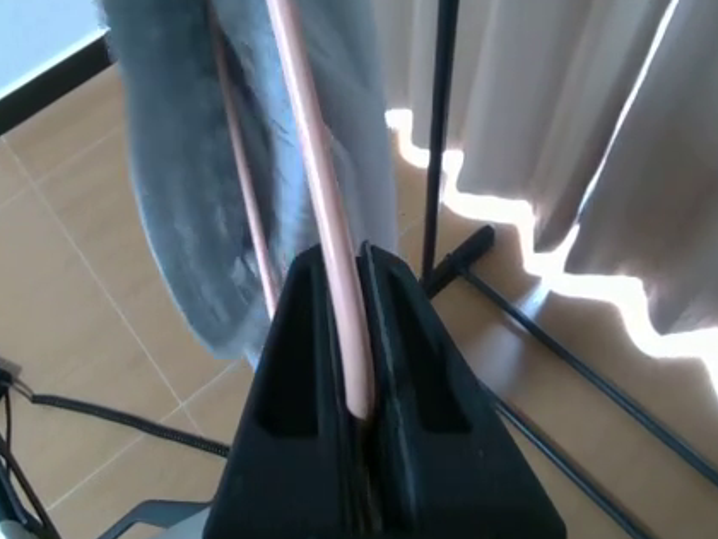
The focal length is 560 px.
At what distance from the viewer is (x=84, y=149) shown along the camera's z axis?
1.581 metres

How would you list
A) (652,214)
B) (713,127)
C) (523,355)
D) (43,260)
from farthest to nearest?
(43,260) → (523,355) → (652,214) → (713,127)

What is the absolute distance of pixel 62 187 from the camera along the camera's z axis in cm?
152.5

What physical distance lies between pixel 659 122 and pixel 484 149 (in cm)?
36.8

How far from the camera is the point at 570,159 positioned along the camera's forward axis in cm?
95.3

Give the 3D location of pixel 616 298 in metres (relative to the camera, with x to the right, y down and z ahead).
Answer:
(0.500, 0.058, 1.127)

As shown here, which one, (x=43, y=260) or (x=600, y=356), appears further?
(x=43, y=260)

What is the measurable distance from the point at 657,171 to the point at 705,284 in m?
0.227

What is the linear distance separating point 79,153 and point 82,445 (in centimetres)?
87.1

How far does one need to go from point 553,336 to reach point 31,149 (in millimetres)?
1543

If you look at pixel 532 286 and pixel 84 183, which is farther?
pixel 84 183

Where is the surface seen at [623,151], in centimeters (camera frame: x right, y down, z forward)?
(39.7, -17.7, 87.8)

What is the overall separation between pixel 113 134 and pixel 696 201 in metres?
1.449

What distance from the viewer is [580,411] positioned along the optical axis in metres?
1.066

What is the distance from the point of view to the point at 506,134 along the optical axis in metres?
1.052

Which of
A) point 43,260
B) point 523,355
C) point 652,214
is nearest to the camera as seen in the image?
point 652,214

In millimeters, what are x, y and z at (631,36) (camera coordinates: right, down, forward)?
(337, -288, 726)

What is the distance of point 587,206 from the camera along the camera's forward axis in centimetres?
101.1

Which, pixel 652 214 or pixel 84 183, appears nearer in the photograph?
pixel 652 214

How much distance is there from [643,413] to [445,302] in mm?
415

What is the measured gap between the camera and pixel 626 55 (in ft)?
2.466

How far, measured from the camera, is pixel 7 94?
1643 mm

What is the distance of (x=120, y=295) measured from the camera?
4.357ft
